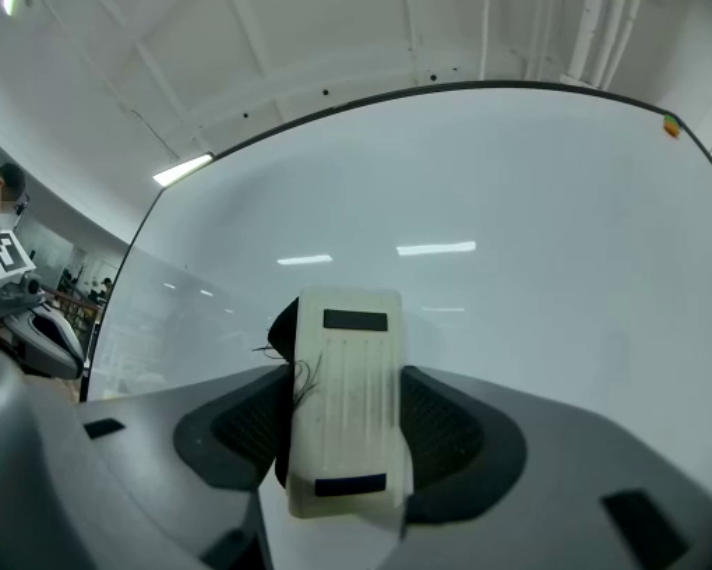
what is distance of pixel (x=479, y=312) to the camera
Estimated at 4.6 in.
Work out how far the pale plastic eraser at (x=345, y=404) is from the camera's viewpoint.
3.4 in, roughly.
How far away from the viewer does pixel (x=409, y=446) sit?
Maybe 3.3 in.
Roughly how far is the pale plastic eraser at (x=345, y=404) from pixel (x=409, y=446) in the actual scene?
The distance is about 1.4 in.
